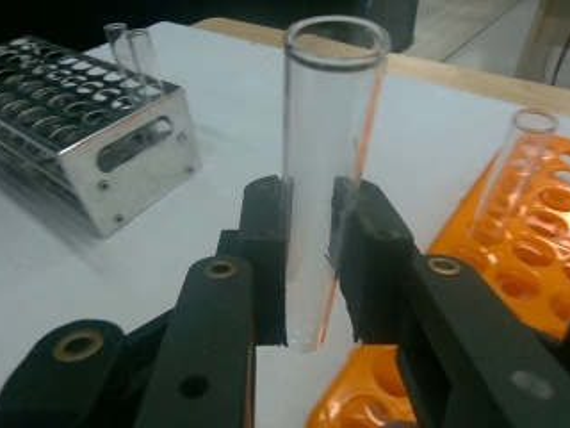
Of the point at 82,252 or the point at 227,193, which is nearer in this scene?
the point at 82,252

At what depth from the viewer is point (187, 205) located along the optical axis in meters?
0.297

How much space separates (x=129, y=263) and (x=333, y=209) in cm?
21.9

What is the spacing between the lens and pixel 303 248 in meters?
0.082

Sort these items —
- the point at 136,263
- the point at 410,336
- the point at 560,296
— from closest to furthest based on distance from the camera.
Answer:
the point at 410,336, the point at 560,296, the point at 136,263

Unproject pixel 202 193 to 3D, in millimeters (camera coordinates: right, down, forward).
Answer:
(-66, -16, 306)

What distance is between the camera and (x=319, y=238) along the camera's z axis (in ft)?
0.264

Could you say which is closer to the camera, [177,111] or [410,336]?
[410,336]

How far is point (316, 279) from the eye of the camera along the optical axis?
0.289ft

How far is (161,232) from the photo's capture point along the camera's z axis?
27.8cm

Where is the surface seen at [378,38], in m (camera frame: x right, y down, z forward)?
(0.015, -0.029, 0.063)

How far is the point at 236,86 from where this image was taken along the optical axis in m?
0.439

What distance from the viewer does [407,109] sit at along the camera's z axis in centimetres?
37.6

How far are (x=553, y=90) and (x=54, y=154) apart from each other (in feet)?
1.595

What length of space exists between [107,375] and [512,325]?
0.193 ft

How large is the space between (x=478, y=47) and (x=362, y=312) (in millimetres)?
2472

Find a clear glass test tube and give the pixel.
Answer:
(328, 152)

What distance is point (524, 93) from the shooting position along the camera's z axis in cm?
42.4
